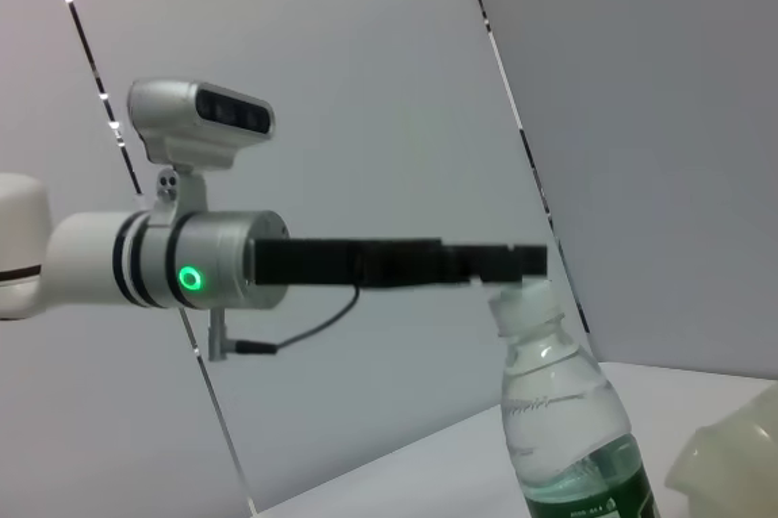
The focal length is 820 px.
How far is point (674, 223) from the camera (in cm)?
74.1
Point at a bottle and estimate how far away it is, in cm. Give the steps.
Position in the image: (574, 451)
Edges: (512, 462), (630, 423)
Span in the image = sqrt((630 - 512)**2 + (462 - 423)**2) = 124 px
True span ~ 5.9 cm
Depth = focal length * true span / span in the image = 820 * 5.9 / 124 = 39.0 cm
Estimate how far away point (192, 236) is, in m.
0.43
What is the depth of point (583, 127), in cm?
81.2
